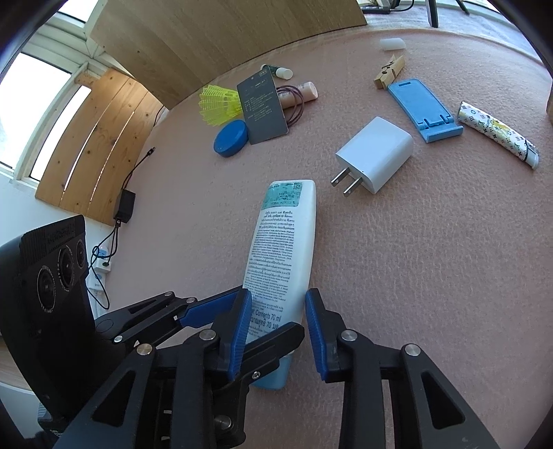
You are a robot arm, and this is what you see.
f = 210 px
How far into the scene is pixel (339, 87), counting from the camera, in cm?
17.4
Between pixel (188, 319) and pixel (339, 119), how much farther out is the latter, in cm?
3.4
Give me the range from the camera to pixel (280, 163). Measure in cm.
18.7
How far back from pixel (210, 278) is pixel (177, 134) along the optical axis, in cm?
16.3
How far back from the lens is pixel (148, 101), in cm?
48.0
